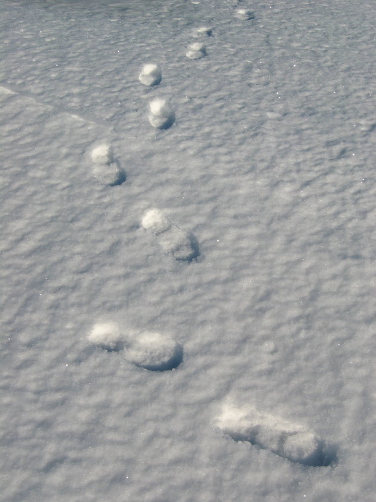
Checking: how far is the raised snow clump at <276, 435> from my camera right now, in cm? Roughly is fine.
around 159 cm

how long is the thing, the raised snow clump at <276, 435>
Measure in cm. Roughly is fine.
around 28 cm

